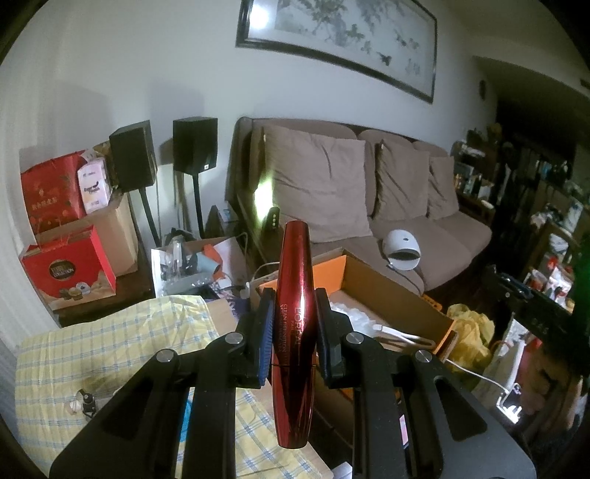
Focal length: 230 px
Checking: how far is the point at (376, 247) from my camera right now (inches)? Reply in plain English.

That's 40.2 inches.

Which one is farther, camera-wise: the point at (305, 76) or the point at (262, 301)? Reply in plain English.

I think the point at (305, 76).

What's the distance from my viewpoint to the point at (363, 63) (inches)? Reply in plain English.

Maybe 42.6 inches.

